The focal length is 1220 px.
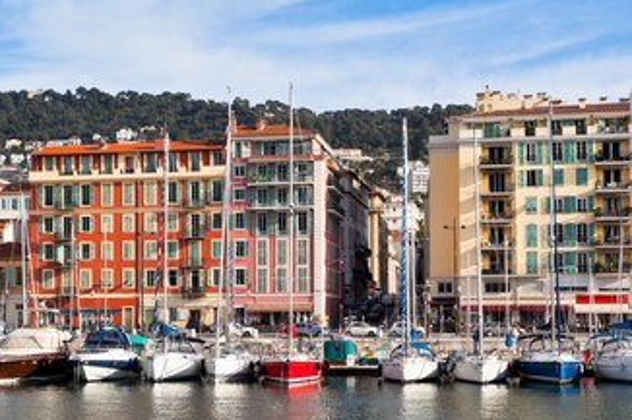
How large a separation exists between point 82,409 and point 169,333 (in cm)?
2318

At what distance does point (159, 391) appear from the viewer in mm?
62732

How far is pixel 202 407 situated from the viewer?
55.0 m

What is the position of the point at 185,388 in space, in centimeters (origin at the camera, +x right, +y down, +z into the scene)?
(-702, 960, 6495)

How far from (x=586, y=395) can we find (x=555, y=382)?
15.5ft

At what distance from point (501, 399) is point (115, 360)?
22004 millimetres

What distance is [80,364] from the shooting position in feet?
223

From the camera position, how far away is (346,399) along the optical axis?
195 feet

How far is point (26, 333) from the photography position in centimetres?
7069

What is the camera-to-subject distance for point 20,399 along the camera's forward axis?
58.4m

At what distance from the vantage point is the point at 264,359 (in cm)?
6916

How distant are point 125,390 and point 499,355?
919 inches

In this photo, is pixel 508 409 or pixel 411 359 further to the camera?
pixel 411 359

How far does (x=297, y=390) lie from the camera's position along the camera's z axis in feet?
210

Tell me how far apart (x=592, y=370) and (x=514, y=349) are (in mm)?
7962

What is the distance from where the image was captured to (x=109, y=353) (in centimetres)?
6873

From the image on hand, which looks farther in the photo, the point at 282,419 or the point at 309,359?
the point at 309,359

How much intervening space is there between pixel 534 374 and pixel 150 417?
1016 inches

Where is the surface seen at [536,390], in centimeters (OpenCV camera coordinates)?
(1164, 960, 6565)

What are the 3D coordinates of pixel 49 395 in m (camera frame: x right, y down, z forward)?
(-13.49, 9.44, 60.68)

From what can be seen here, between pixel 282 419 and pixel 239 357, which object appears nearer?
pixel 282 419
